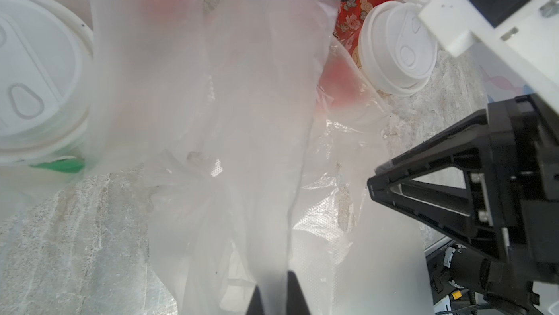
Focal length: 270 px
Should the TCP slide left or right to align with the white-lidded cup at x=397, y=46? right
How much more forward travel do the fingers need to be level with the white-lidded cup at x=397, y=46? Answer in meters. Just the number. 0.188
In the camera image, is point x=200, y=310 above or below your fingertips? below
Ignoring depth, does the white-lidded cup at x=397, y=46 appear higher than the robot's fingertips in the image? yes
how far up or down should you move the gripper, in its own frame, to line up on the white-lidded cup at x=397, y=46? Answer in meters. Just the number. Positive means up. 0.041
